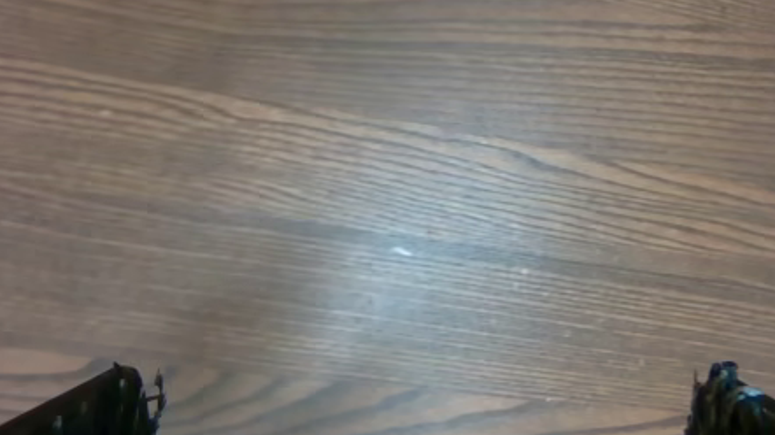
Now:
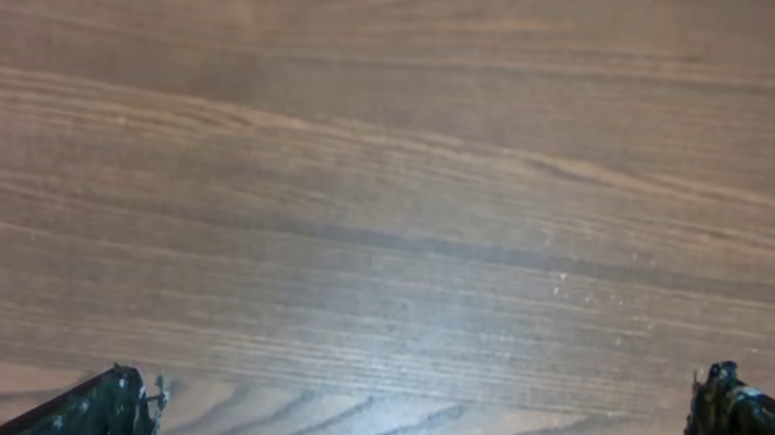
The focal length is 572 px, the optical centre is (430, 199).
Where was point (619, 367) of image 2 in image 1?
[565, 357]
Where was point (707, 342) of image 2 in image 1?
[653, 336]
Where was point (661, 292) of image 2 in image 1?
[618, 287]
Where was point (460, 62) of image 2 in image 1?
[446, 37]
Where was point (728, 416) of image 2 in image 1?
on the gripper
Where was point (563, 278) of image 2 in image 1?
[524, 273]
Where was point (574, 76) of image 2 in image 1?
[567, 51]
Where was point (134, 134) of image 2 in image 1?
[118, 128]
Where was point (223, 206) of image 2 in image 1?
[205, 202]
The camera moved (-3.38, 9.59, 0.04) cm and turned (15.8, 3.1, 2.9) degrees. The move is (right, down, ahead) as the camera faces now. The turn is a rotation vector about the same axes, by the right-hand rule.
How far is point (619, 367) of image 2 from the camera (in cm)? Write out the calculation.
Same point in image 1: (565, 357)
Lens distortion: small
Corrected for the turn = (565, 357) rotated by (-15.8, -3.1, -2.9) degrees = (560, 535)
Shift in y = 535 − 367 = 168 px
Pixels from centre = 535 − 199 = 336 px
Depth = (focal length × move down − pixels from centre × move ahead) ÷ shift = (572 × 9.59 − 336 × 0.04) ÷ 168 = (5485.48 − 13.44) ÷ 168 = 5472.04 ÷ 168 = 32.6 cm
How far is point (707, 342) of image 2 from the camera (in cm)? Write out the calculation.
Same point in image 1: (653, 336)
Lens distortion: small
Corrected for the turn = (653, 336) rotated by (-15.8, -3.1, -2.9) degrees = (652, 502)
Shift in y = 502 − 342 = 160 px
Pixels from centre = 502 − 199 = 303 px
Depth = (focal length × move down − pixels from centre × move ahead) ÷ shift = (572 × 9.59 − 303 × 0.04) ÷ 160 = (5485.48 − 12.12) ÷ 160 = 5473.36 ÷ 160 = 34.2 cm
